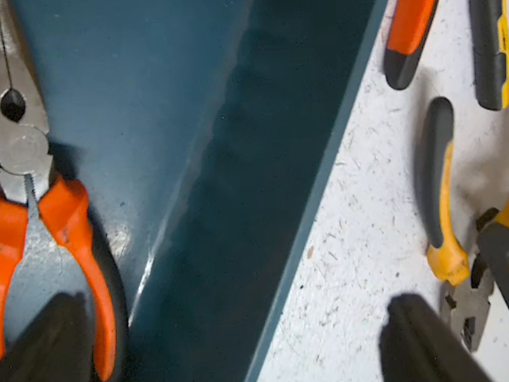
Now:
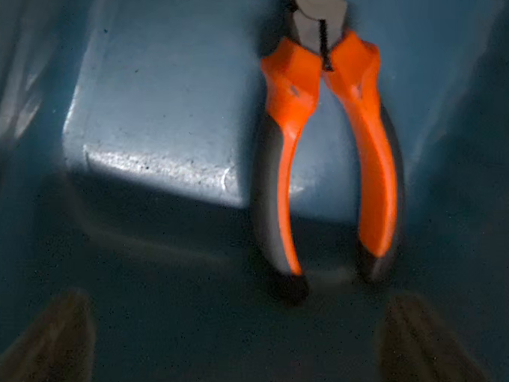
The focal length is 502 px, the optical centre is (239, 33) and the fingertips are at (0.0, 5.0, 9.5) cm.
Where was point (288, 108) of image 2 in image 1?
out of view
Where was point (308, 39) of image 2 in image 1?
[13, 193]
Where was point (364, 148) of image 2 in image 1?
[86, 280]
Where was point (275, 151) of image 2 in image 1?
out of view
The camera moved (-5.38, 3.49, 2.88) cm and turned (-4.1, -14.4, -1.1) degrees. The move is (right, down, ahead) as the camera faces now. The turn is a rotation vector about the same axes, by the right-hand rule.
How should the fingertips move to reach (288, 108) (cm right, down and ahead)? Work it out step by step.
Same point in image 1: out of view, so can't triangulate
Estimated depth ~ 15.9 cm
Right of the camera ~ 1.6 cm
Down from the camera ~ 2.2 cm
From the fingertips = (right, down, depth) - fingertips = (1.6, 2.2, 15.9) - (0.0, 5.0, 9.5) = (1.6, -2.8, 6.4) cm
Between the fingers? no
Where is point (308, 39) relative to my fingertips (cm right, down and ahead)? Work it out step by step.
Same point in image 1: (13, 193)
Lens distortion: small
Corrected for the turn = (13, 193) rotated by (4.1, 14.4, 1.1) degrees = (152, 141)
Disparity in x = 152 - 308 = -156 px
Pixels from centre = 152 - 239 = -87 px
Depth = (focal length * move right - pixels from centre * move ahead) / disparity = (502 * (-5.38) - (-87) * 2.88) / (-156) = (-2700.76 - (-250.56)) / (-156) = -2450.2 / (-156) = 15.7 cm
Right of the camera = (x - centre x) * depth / focal length = (308 - 239) * 15.7 / 502 = 2.2 cm
Down from the camera = (y - centre y) * depth / focal length = (39 - 33) * 15.7 / 502 = 0.2 cm
From the fingertips = (right, down, depth) - fingertips = (2.2, 0.2, 15.7) - (0.0, 5.0, 9.5) = (2.2, -4.8, 6.2) cm
Between the fingers? no
